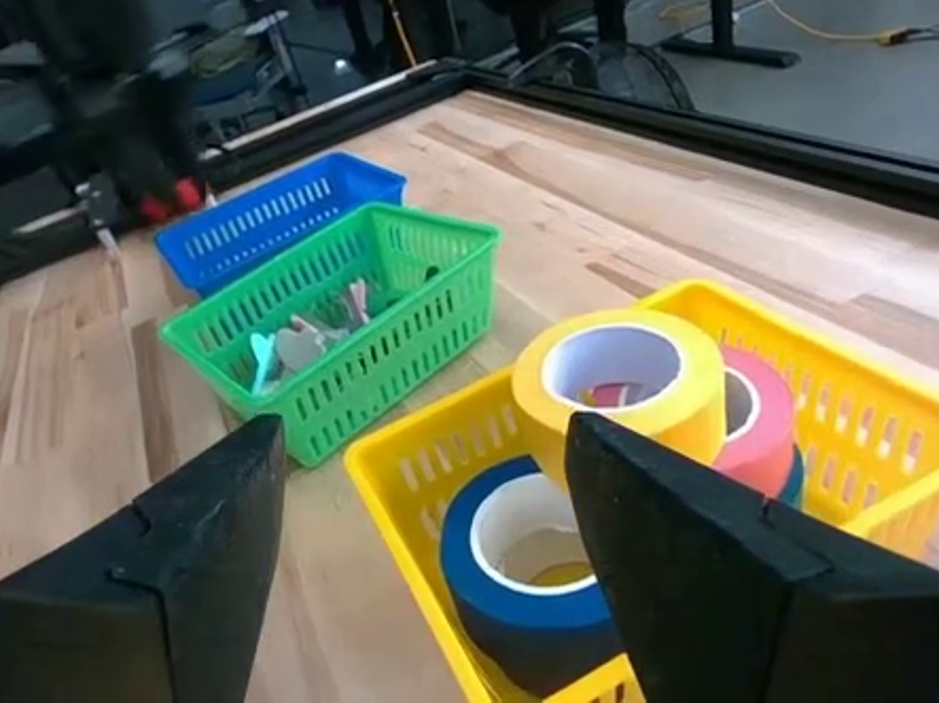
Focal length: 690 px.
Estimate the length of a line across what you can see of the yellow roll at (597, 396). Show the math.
Real span: about 5.6 cm
Edge pixels: (523, 410), (723, 375)
Span in the image = sqrt((723 - 523)^2 + (410 - 375)^2) = 203 px
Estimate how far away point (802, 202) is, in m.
0.388
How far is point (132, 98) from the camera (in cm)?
38.8
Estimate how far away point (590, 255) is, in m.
0.408
